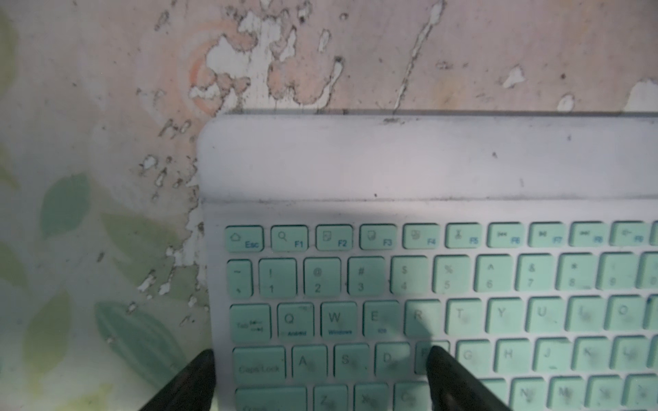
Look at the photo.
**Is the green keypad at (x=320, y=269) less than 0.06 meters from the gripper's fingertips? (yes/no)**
yes

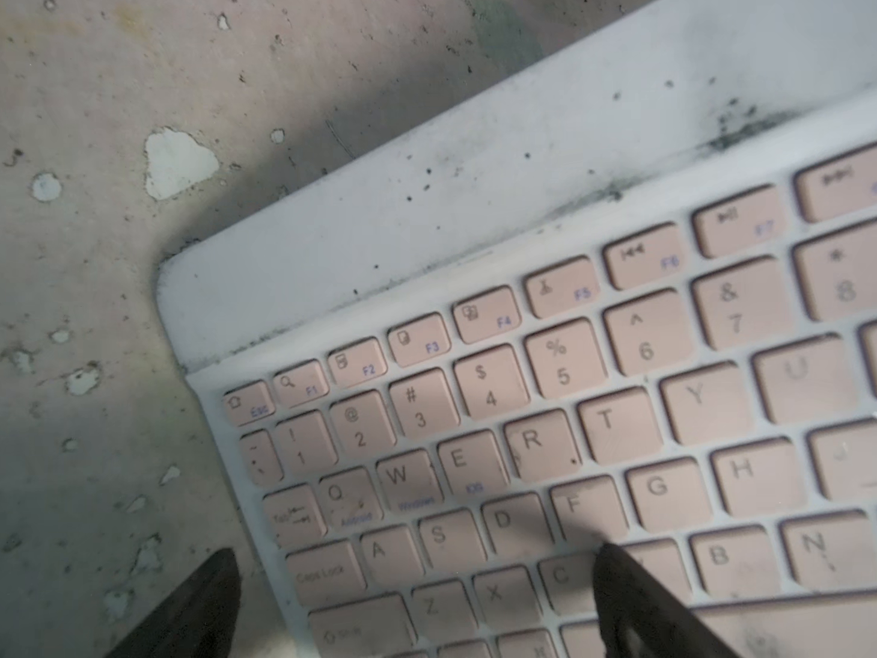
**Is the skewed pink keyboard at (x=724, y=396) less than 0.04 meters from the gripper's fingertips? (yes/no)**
no

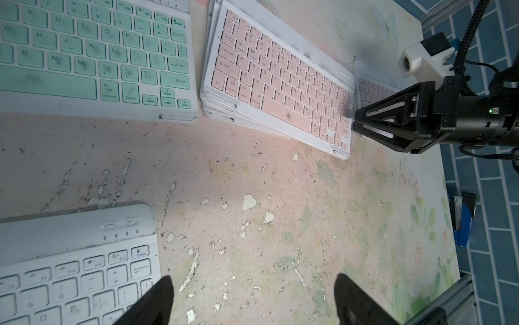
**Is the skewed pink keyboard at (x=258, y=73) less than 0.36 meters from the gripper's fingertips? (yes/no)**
yes

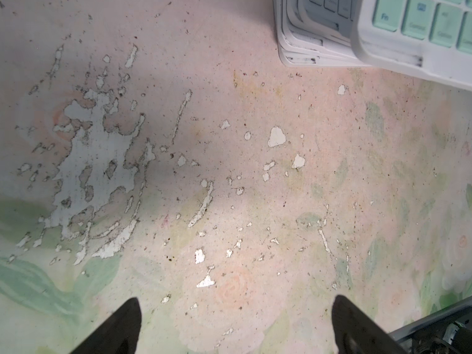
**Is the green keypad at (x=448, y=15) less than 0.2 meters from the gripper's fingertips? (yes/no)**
yes

